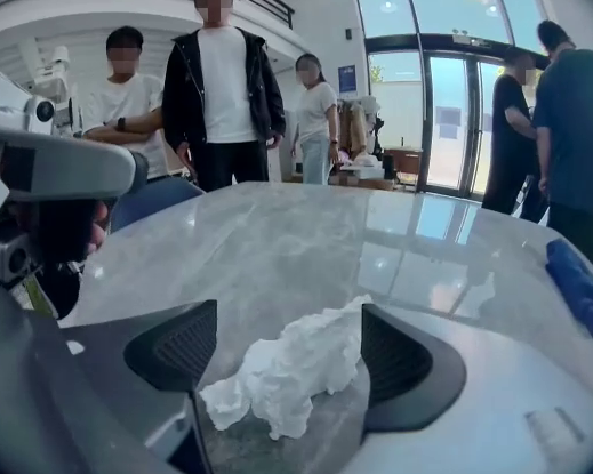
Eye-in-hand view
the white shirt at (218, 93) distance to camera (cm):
54.9
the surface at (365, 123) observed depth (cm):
199.1
